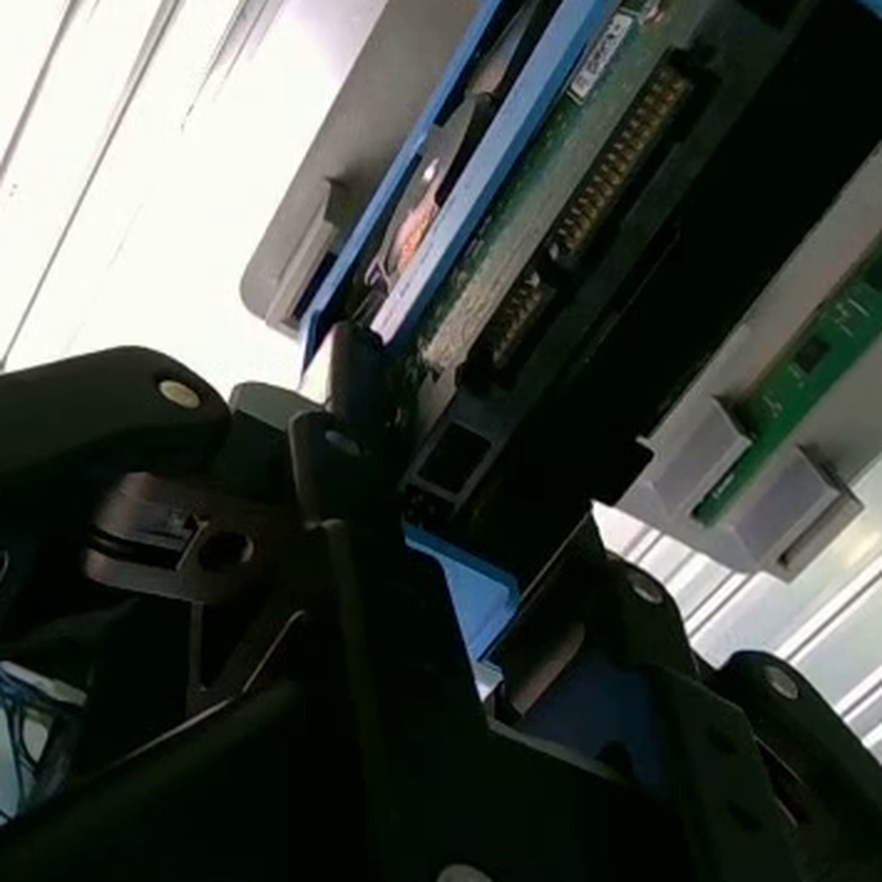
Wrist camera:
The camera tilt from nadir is 28°.
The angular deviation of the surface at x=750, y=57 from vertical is 81°.
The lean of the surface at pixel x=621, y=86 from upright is 3°.
